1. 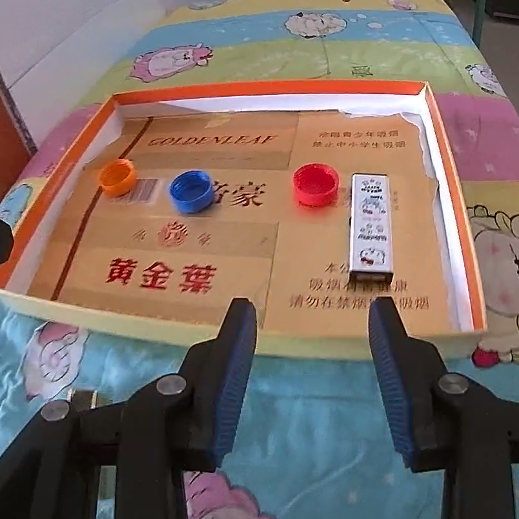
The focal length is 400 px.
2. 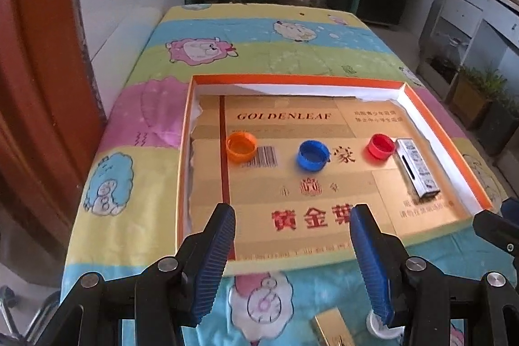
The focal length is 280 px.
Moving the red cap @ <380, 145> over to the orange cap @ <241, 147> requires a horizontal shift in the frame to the left.
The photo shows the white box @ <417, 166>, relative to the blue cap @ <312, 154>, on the right.
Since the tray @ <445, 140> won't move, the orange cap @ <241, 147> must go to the right in the image to meet it.
